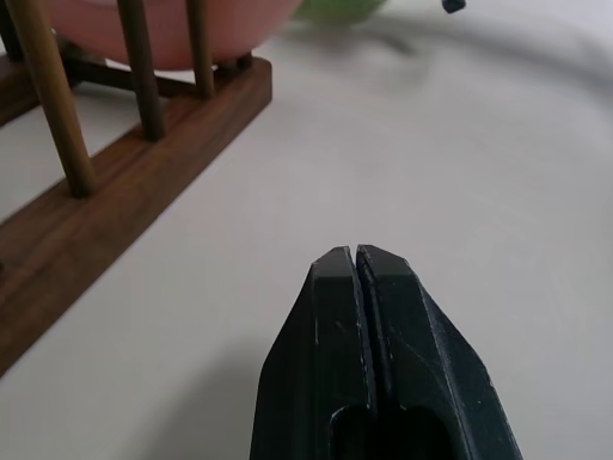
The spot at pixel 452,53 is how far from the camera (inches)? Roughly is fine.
Roughly 13 inches from the viewpoint.

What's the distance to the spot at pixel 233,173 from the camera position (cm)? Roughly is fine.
The depth is 20 centimetres.

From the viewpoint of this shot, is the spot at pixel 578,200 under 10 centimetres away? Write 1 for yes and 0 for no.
0

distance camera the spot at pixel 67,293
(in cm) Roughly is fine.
The spot at pixel 67,293 sits about 14 centimetres away.

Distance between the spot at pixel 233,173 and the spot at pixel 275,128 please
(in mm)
That's roughly 43 millimetres.

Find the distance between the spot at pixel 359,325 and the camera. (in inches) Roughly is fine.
Depth: 3 inches.

